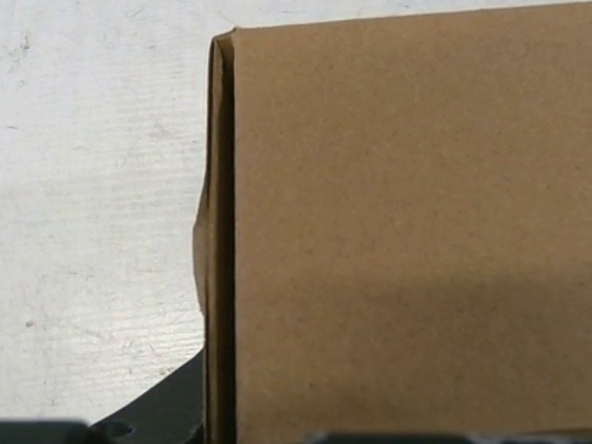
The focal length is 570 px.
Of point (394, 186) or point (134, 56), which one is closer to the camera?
point (394, 186)

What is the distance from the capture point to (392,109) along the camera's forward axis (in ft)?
0.27

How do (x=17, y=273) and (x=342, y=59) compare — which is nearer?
(x=342, y=59)

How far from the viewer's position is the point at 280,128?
8.2 cm

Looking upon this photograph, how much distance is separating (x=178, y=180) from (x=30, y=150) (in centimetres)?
7.6

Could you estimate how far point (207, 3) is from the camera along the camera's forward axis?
29.8cm

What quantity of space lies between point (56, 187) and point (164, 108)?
0.210ft

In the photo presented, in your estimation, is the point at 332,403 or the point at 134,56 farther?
the point at 134,56

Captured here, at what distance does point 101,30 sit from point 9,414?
7.56 inches

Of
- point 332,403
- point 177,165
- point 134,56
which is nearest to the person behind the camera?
point 332,403

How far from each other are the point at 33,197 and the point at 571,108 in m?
0.25

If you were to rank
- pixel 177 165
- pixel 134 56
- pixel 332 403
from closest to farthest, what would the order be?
1. pixel 332 403
2. pixel 177 165
3. pixel 134 56

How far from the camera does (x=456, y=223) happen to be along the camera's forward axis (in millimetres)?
75

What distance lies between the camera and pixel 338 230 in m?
0.08

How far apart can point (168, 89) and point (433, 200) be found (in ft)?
0.75

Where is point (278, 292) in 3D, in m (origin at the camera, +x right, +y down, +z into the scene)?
(-0.002, 0.009, 0.073)

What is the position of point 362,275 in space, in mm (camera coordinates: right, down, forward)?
(9, 7, 73)

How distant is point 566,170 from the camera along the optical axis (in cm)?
7.8

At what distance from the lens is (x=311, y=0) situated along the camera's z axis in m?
0.30

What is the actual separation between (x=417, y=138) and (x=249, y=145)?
0.02 meters

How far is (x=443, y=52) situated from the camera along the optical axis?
0.09 m

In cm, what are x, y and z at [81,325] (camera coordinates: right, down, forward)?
(-9.5, 4.6, 24.5)

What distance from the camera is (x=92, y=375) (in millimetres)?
237
